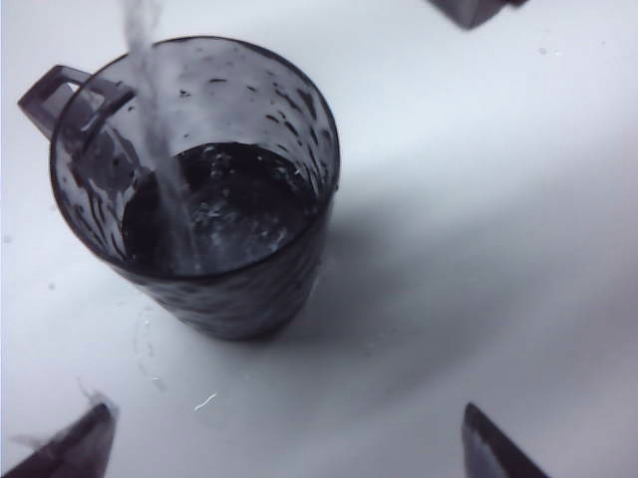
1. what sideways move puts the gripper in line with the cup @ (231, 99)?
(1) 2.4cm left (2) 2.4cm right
(1) 2.4cm left
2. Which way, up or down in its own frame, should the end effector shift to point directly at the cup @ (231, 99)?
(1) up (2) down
(1) up
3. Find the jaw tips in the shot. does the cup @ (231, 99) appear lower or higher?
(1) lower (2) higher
(2) higher
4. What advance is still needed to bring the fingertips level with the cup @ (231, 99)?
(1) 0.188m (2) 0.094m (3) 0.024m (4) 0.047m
(2) 0.094m
